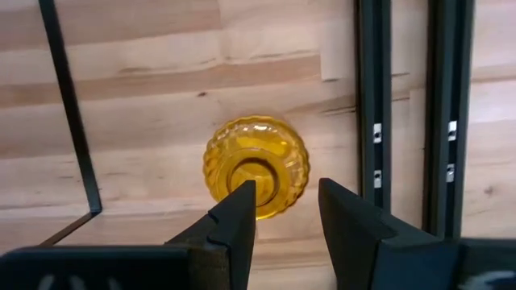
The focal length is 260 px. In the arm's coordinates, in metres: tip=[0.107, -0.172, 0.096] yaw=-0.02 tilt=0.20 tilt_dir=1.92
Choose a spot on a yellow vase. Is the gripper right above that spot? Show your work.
Yellow vase: pixel (271, 162)
Where the gripper would land: (287, 173)
Gap right in the image: about -0.009 m
Gap up in the image: about 0.006 m
Image right, in the arm's axes = (cos(yaw), sin(yaw)) = (cos(-0.02), sin(-0.02)) = (1.000, -0.020)
Image up, in the arm's axes = (-sin(yaw), cos(yaw)) = (0.020, 1.000)
Move = gap right * image right + gap up * image up = -0.009 * (1.000, -0.020) + 0.006 * (0.020, 1.000) = (-0.009, 0.006) m
New position = tip + move = (0.107, -0.172) + (-0.009, 0.006) = (0.098, -0.166) m
Length of the move = sqrt((-0.009)^2 + 0.006^2) = 0.011 m
Lined up (within 0.02 m)? 0.011 < 0.02, so yes
